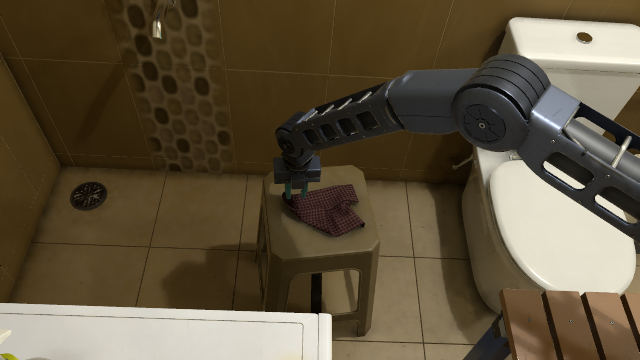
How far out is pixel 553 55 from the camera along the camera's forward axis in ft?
4.47

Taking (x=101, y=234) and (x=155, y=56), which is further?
(x=101, y=234)

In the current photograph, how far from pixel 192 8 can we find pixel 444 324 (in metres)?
1.25

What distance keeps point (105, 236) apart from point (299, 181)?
97.2 centimetres

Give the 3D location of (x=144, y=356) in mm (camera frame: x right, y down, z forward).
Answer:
(-262, 263, 786)

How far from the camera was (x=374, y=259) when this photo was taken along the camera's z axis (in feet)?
4.50

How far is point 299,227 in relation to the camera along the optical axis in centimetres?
134.8

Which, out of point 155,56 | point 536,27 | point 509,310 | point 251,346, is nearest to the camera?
point 251,346

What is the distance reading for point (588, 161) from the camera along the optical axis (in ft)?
2.24

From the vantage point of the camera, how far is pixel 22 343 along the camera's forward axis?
786 millimetres

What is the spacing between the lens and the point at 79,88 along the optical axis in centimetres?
170.5

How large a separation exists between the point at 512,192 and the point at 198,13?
1.02 meters

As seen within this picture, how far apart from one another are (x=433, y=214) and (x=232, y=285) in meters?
0.79

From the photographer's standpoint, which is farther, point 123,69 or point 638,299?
point 123,69

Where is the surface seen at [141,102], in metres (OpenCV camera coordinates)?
(-0.594, -0.258, 1.754)

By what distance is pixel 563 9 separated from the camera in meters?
1.45

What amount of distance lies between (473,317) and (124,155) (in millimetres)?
1380

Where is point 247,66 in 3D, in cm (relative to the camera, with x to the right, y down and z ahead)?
(-22.4, -35.0, 162.5)

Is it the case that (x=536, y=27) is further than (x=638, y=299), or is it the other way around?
(x=536, y=27)

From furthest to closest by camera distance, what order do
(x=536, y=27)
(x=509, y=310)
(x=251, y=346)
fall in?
(x=536, y=27), (x=509, y=310), (x=251, y=346)

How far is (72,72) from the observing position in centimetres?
165.1

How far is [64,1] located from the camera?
1447mm

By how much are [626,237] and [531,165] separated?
902 millimetres
